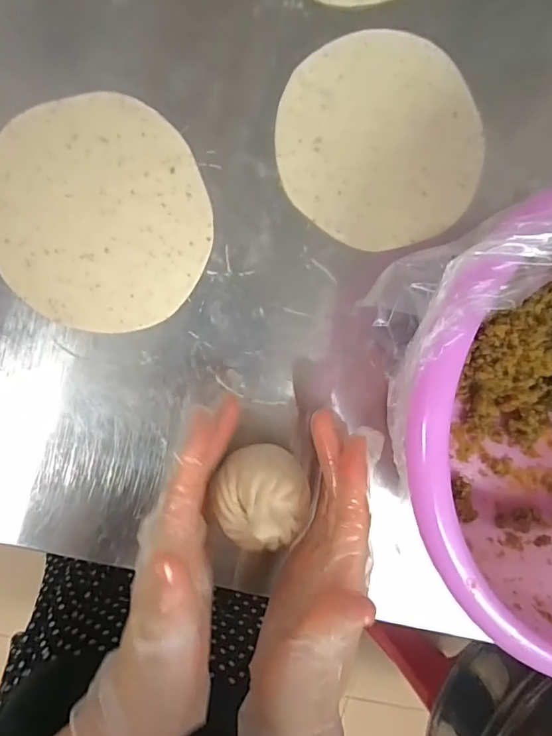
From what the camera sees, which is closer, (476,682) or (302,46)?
(302,46)

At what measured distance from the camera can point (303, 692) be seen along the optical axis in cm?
23.0

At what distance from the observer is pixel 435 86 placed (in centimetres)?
31.2

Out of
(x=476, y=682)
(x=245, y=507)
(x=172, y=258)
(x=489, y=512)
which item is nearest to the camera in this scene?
(x=245, y=507)

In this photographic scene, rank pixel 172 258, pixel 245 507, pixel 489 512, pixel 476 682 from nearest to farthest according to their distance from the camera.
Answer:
1. pixel 245 507
2. pixel 172 258
3. pixel 489 512
4. pixel 476 682

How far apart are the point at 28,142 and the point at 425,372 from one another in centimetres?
25.1

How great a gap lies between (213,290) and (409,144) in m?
0.154

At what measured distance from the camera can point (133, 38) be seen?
0.951ft

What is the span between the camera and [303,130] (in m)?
0.304

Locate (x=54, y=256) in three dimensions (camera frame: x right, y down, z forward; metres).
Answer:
(-0.129, -0.065, 0.289)

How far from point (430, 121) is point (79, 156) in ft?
0.705

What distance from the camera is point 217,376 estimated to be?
1.033 feet

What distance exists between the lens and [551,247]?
0.701ft

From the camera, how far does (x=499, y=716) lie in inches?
25.20

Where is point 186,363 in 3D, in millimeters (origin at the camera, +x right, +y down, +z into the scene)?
(-56, -3, 311)

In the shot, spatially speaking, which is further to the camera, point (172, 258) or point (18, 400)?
point (18, 400)

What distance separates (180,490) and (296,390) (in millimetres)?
104

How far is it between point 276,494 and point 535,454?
7.72 inches

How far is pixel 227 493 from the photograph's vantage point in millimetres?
277

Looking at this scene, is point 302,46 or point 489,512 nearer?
point 302,46

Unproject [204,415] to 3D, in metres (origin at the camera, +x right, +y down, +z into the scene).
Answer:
(-0.040, 0.026, 0.273)

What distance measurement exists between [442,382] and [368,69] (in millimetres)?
207

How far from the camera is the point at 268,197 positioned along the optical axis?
1.008 ft
